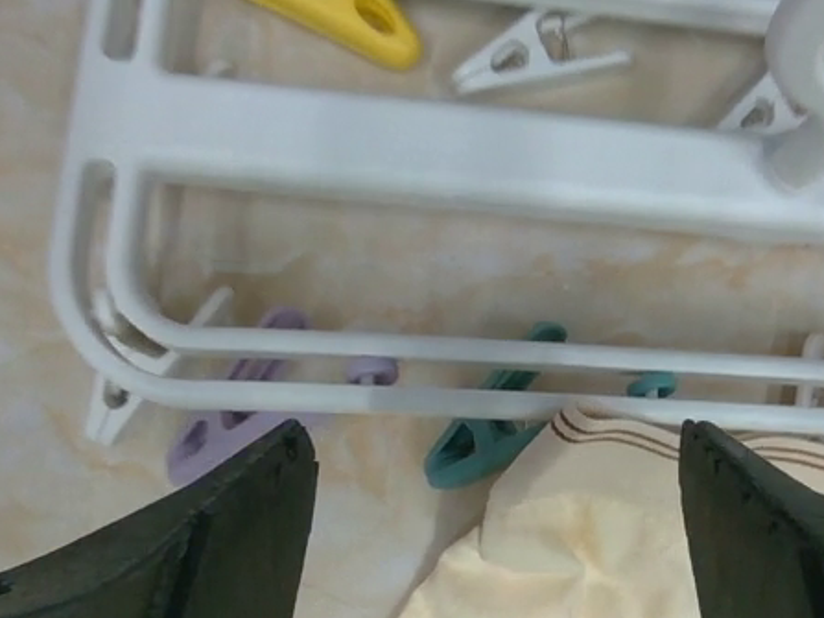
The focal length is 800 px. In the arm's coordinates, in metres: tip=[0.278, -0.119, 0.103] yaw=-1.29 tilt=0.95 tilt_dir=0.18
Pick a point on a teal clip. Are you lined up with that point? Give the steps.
Teal clip: pixel (480, 445)
Where the gripper would land if lowered vertically: (458, 427)
Gap right in the image ≈ 0.006 m
Gap up in the image ≈ -0.006 m
Image right, in the arm's axes = (cos(yaw), sin(yaw)) = (cos(-1.29), sin(-1.29)) = (0.277, -0.961)
Image up, in the arm's axes = (-sin(yaw), cos(yaw)) = (0.961, 0.277)
Move = gap right × image right + gap up × image up = 0.006 × (0.277, -0.961) + (-0.006) × (0.961, 0.277) = (-0.004, -0.007) m
New position = tip + move = (0.278, -0.119) + (-0.004, -0.007) = (0.274, -0.126) m
Length of the move = √((-0.004)² + (-0.007)²) = 0.008 m
Lined up (within 0.02 m)? 0.008 < 0.02, so yes
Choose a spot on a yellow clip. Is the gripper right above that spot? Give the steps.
Yellow clip: pixel (349, 11)
Where the gripper would land if lowered vertically: (458, 427)
Gap right in the image ≈ -0.031 m
Gap up in the image ≈ 0.115 m
Image right, in the arm's axes = (cos(yaw), sin(yaw)) = (cos(-1.29), sin(-1.29)) = (0.277, -0.961)
Image up, in the arm's axes = (-sin(yaw), cos(yaw)) = (0.961, 0.277)
Move = gap right × image right + gap up × image up = -0.031 × (0.277, -0.961) + 0.115 × (0.961, 0.277) = (0.102, 0.062) m
New position = tip + move = (0.278, -0.119) + (0.102, 0.062) = (0.380, -0.057) m
Length of the move = √(0.102² + 0.062²) = 0.119 m
Lined up (within 0.02 m)? 0.119 ≥ 0.02, so no
